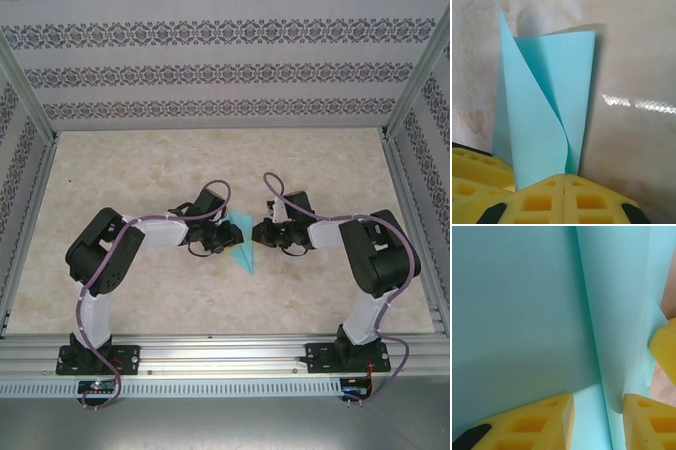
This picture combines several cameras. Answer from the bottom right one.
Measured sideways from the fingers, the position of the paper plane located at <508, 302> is 3 centimeters to the left.
